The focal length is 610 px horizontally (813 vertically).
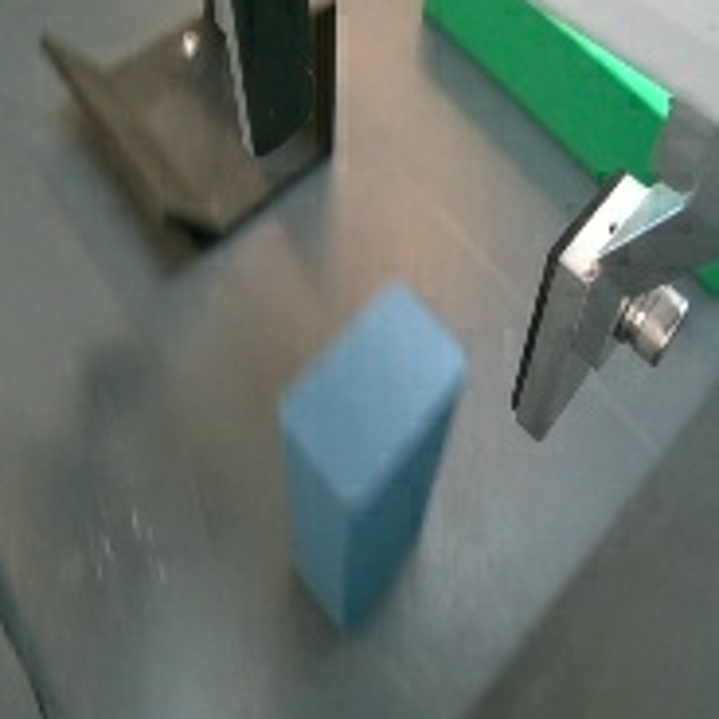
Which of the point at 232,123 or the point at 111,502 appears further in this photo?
the point at 232,123

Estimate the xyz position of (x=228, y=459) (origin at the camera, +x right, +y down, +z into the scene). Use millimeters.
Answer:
(-58, 33, 271)

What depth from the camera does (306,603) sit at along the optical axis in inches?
9.71

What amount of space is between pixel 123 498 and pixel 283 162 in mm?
157

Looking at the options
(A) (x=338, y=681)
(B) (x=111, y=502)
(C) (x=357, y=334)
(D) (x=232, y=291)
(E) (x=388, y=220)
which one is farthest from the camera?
(E) (x=388, y=220)

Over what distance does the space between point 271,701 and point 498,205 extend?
224 mm

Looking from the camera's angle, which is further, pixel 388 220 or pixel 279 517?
pixel 388 220

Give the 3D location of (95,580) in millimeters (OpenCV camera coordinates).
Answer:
(-107, 67, 247)

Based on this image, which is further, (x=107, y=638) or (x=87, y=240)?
(x=87, y=240)

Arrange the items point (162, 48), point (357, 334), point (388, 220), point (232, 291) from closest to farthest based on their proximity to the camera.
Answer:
point (357, 334)
point (232, 291)
point (388, 220)
point (162, 48)

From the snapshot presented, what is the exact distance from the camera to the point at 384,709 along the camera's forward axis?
232 mm

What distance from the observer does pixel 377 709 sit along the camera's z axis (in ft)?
0.76

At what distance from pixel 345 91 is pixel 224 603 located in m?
0.24

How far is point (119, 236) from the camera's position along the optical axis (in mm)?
318

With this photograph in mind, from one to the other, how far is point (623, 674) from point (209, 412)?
186mm

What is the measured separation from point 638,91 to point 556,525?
17.3cm

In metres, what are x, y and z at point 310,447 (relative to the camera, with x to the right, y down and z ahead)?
(-0.013, 0.018, 0.164)

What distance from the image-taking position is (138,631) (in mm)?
239

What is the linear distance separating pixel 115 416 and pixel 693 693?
0.24m

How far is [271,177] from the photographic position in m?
0.33

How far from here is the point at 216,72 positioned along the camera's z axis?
1.188 feet

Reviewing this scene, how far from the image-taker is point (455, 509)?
0.871ft

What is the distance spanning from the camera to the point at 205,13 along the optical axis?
37.8cm
